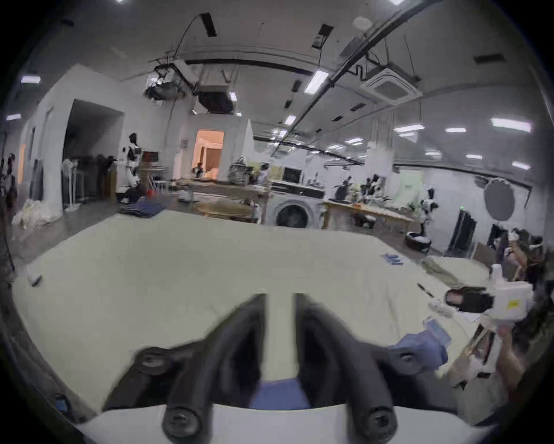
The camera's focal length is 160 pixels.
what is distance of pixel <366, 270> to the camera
Approximately 72.4 centimetres
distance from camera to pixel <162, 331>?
Approximately 25.9 centimetres
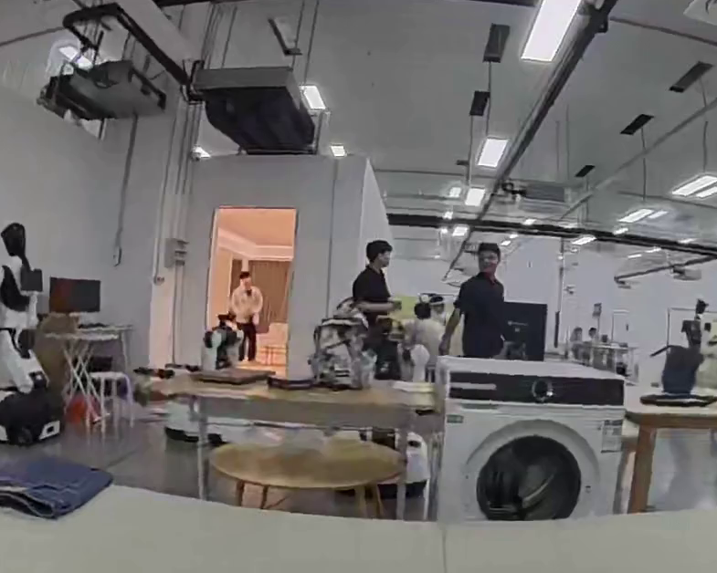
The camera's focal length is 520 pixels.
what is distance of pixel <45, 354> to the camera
Approximately 435.0 centimetres
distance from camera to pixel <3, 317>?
Approximately 330.3 centimetres
